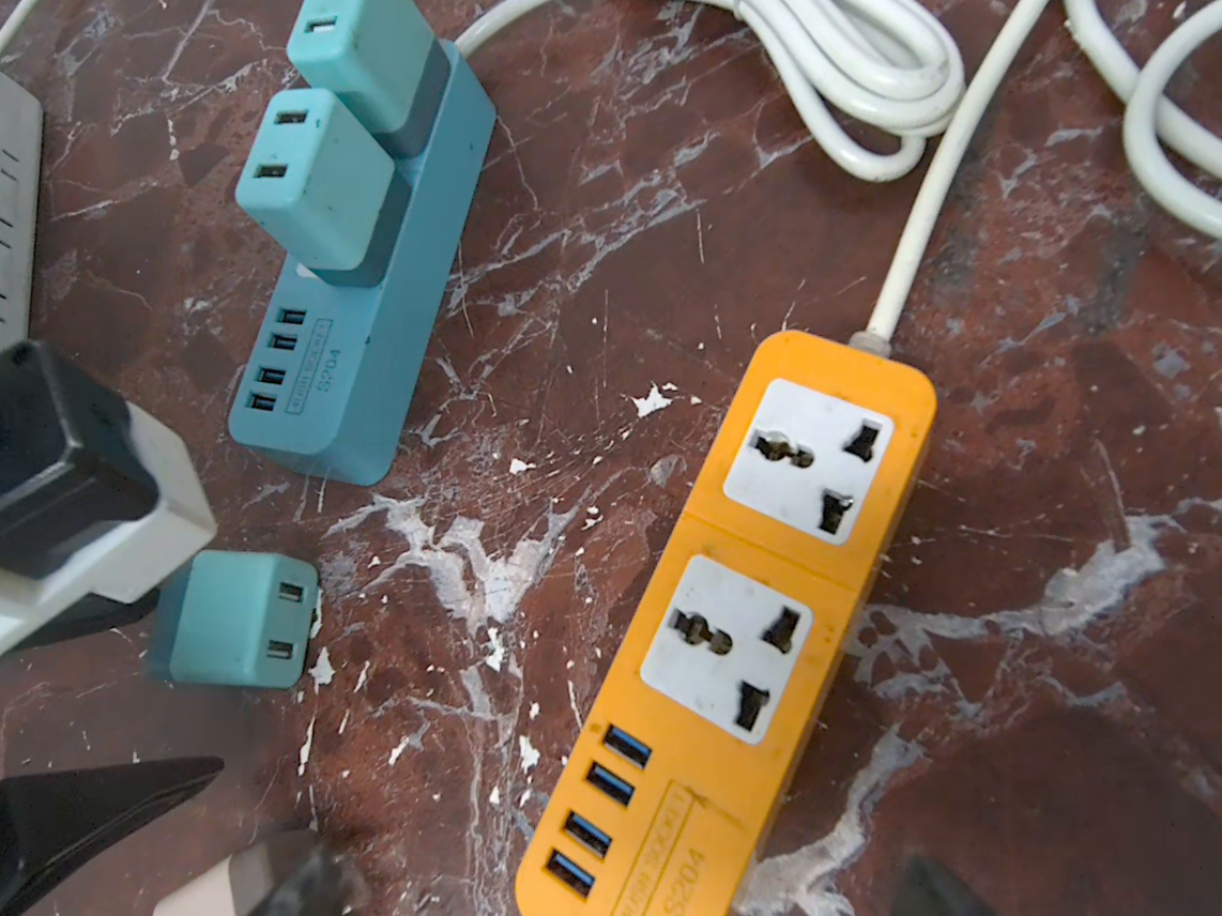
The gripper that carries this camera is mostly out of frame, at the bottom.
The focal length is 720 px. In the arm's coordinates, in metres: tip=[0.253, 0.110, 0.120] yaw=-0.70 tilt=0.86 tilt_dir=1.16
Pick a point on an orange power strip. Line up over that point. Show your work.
Orange power strip: at (688, 749)
Going straight down, the gripper lands at: (727, 833)
Offset right in the image ≈ -0.009 m
Offset up in the image ≈ 0.017 m
Image right, in the arm's axes = (cos(yaw), sin(yaw)) = (cos(-0.70), sin(-0.70)) = (0.765, -0.644)
Image up, in the arm's axes = (-sin(yaw), cos(yaw)) = (0.644, 0.765)
Move = offset right × image right + offset up × image up = -0.009 × (0.765, -0.644) + 0.017 × (0.644, 0.765) = (0.004, 0.019) m
Goal = tip + move = (0.253, 0.110) + (0.004, 0.019) = (0.257, 0.129) m
Length of the move = √(0.004² + 0.019²) = 0.019 m
Lined up already (within 0.02 m)? 0.019 < 0.02, so yes
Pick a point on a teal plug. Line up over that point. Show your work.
Teal plug: at (240, 597)
Going straight down, the gripper lands at: (727, 833)
Offset right in the image ≈ -0.159 m
Offset up in the image ≈ 0.060 m
Image right, in the arm's axes = (cos(yaw), sin(yaw)) = (cos(-0.70), sin(-0.70)) = (0.765, -0.644)
Image up, in the arm's axes = (-sin(yaw), cos(yaw)) = (0.644, 0.765)
Move = offset right × image right + offset up × image up = -0.159 × (0.765, -0.644) + 0.060 × (0.644, 0.765) = (-0.083, 0.148) m
Goal = tip + move = (0.253, 0.110) + (-0.083, 0.148) = (0.170, 0.258) m
Length of the move = √((-0.083)² + 0.148²) = 0.170 m
Lined up already (within 0.02 m)? 0.170 ≥ 0.02, so no
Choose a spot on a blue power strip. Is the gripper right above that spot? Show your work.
Blue power strip: at (332, 370)
Going straight down, the gripper lands at: (727, 833)
Offset right in the image ≈ -0.129 m
Offset up in the image ≈ 0.130 m
Image right, in the arm's axes = (cos(yaw), sin(yaw)) = (cos(-0.70), sin(-0.70)) = (0.765, -0.644)
Image up, in the arm's axes = (-sin(yaw), cos(yaw)) = (0.644, 0.765)
Move = offset right × image right + offset up × image up = -0.129 × (0.765, -0.644) + 0.130 × (0.644, 0.765) = (-0.015, 0.183) m
Goal = tip + move = (0.253, 0.110) + (-0.015, 0.183) = (0.238, 0.293) m
Length of the move = √((-0.015)² + 0.183²) = 0.184 m
Lined up (within 0.02 m)? 0.184 ≥ 0.02, so no
